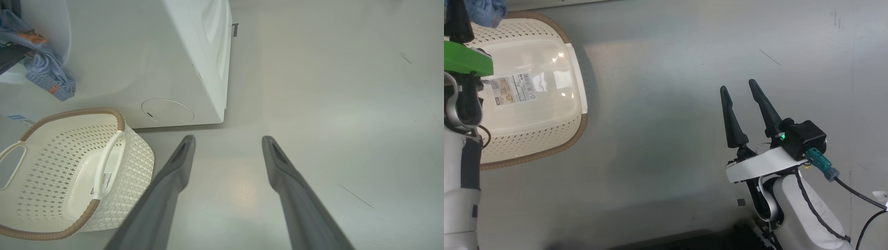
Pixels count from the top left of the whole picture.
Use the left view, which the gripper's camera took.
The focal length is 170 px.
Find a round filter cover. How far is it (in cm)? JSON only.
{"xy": [168, 111], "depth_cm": 34.7}
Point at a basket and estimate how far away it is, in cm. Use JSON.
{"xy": [131, 167], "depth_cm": 30.4}
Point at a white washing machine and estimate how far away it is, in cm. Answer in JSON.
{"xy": [156, 52], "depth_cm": 22.2}
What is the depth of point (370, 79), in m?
0.386
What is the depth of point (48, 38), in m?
0.224
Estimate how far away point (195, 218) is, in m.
0.323
